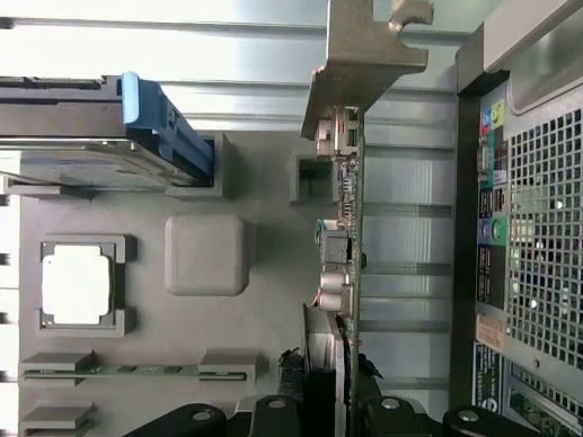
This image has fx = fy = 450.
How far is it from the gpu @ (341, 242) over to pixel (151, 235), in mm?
189 millimetres
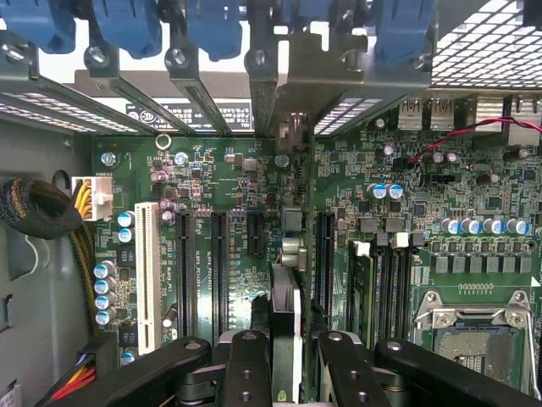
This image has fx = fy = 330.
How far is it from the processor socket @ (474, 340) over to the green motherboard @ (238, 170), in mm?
180 millimetres
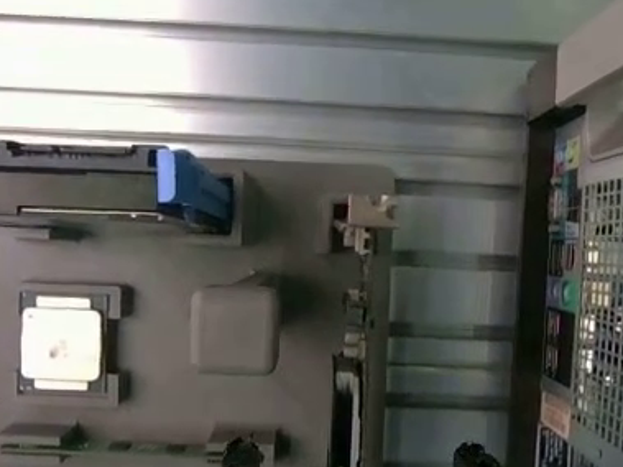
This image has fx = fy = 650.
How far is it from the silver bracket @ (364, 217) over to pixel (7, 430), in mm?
238 millimetres
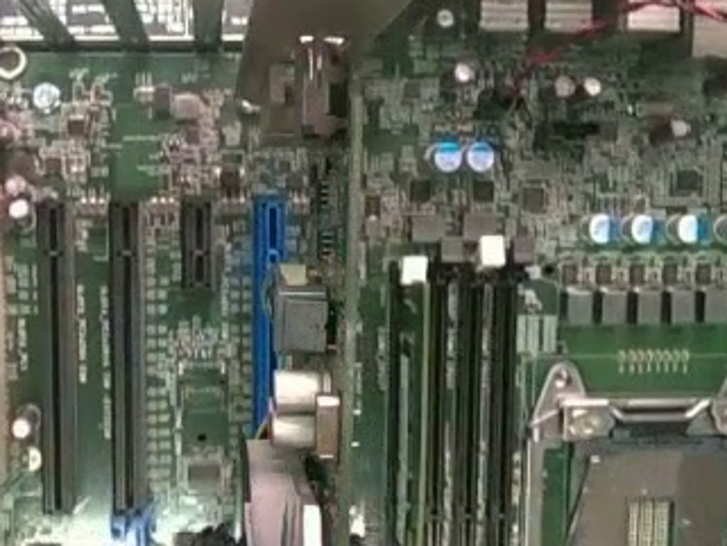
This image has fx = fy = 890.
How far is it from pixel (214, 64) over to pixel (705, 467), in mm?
190 millimetres
